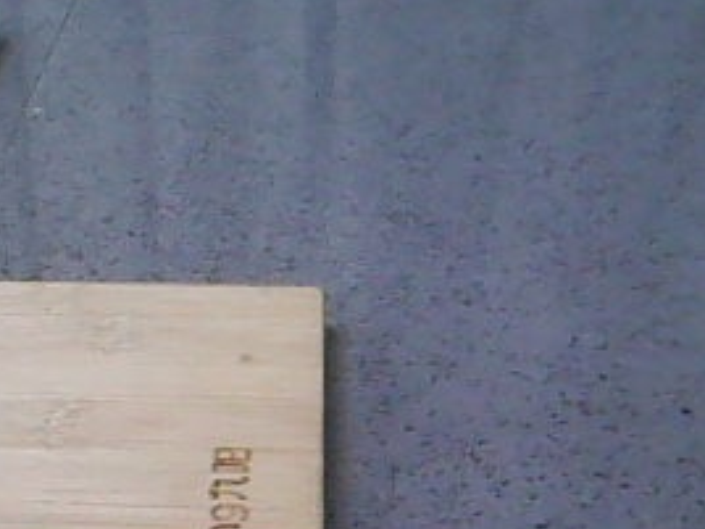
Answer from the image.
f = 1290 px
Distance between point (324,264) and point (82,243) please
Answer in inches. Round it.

3 inches.

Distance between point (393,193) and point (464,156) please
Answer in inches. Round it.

2 inches.

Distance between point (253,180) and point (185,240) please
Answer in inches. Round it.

2 inches.

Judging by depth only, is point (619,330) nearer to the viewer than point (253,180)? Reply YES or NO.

YES.

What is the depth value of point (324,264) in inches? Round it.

18 inches.

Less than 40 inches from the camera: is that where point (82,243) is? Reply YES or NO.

YES.

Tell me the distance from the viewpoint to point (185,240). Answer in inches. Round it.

19 inches.

